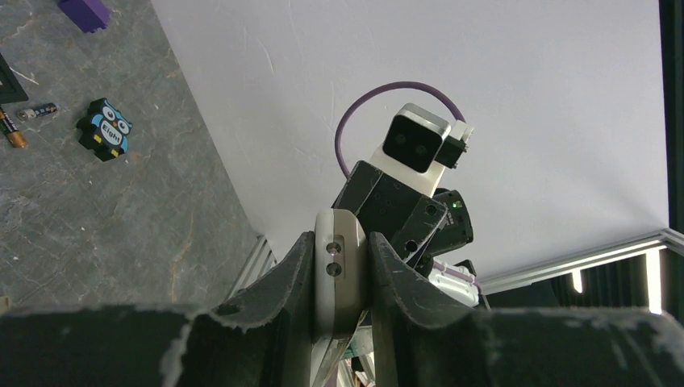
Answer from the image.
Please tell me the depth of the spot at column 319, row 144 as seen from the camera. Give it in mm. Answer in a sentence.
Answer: Measured from the camera, the spot at column 319, row 144 is 767 millimeters away.
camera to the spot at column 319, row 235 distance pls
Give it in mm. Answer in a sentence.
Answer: The spot at column 319, row 235 appears at a camera distance of 129 millimeters.
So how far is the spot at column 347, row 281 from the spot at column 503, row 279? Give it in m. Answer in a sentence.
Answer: Going straight from the spot at column 347, row 281 to the spot at column 503, row 279 covers 0.851 meters.
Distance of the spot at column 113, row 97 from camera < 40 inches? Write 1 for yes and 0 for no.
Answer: 1
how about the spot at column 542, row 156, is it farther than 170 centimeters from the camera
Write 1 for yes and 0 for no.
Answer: 0
